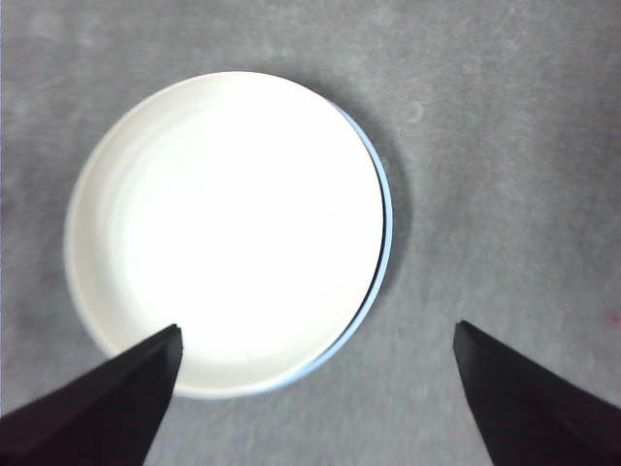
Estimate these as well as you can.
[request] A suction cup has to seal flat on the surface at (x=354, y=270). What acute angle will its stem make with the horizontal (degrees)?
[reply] 57
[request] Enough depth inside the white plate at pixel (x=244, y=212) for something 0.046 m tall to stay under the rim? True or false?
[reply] false
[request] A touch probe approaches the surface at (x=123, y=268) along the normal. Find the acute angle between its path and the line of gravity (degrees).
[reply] 9
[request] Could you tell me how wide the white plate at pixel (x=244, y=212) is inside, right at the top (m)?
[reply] 0.208
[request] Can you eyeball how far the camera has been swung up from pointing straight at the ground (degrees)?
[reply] 18
